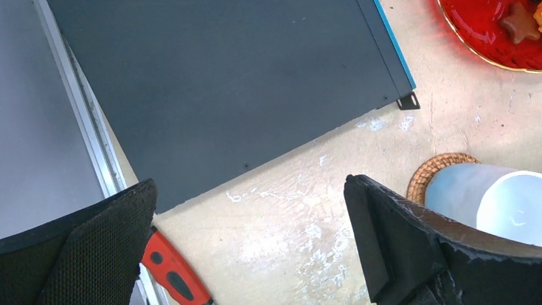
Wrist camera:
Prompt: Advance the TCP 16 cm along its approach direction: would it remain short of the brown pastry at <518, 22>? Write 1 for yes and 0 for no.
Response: 1

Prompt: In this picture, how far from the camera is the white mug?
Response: 30.9 cm from the camera.

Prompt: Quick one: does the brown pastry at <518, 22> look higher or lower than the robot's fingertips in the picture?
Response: The brown pastry at <518, 22> is higher in the picture.

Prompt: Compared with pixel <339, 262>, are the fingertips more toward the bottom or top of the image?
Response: The fingertips are closer to the top edge than pixel <339, 262>.

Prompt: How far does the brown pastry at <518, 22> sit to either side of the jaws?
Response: Should be 28.4 cm to the right.

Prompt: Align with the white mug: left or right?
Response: Going by the photo, right.

